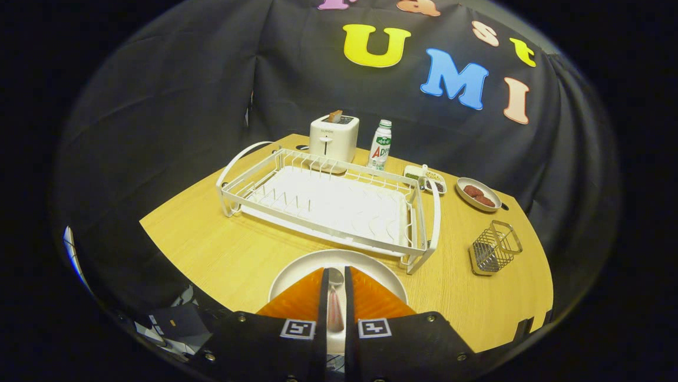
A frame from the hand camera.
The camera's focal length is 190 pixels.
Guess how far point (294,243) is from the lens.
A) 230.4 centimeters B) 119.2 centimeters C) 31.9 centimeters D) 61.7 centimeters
C
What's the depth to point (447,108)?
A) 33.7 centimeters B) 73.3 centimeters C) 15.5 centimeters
B
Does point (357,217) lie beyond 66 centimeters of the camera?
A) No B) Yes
A
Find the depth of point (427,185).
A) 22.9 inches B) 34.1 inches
A
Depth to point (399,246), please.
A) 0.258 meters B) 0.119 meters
A
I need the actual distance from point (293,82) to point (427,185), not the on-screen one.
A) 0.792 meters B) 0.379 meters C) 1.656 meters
A
